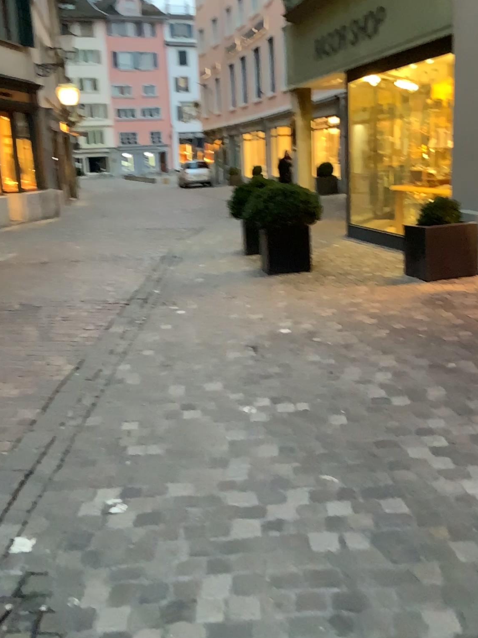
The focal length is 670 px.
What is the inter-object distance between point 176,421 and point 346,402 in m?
0.87

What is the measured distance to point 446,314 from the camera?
494cm

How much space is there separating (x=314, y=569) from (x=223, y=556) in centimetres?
30

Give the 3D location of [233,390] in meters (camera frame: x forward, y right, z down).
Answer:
(3.73, -0.03, 0.40)

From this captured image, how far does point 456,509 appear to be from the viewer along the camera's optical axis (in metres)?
2.38

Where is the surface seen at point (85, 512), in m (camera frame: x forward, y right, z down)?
(2.52, -0.58, 0.72)

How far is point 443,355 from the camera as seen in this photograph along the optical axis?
4072 mm

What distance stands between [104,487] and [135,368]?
157cm

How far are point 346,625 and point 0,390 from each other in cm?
265

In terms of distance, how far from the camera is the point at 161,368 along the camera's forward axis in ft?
13.8

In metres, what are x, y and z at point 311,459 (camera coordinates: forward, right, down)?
(2.83, 0.31, 0.59)

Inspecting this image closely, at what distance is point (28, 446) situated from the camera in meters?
3.13

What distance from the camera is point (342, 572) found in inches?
81.5

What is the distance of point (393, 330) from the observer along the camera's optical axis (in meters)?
4.68

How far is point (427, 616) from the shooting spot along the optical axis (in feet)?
6.09

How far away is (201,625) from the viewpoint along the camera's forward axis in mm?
1878
